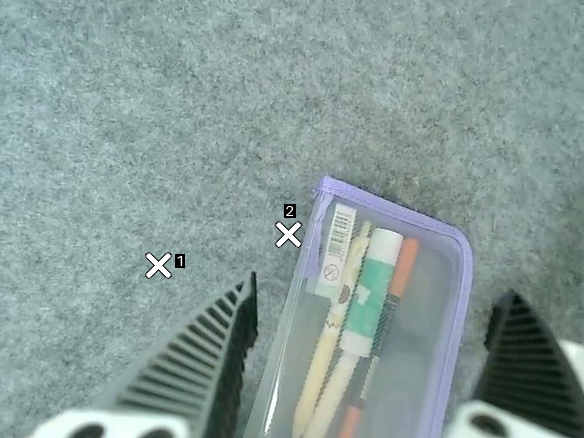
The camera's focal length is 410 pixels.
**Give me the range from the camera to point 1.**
The depth is 24.4 cm.

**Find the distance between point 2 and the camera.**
Point 2 sits about 26.4 cm away.

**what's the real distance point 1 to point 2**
Looks like 8.2 cm.

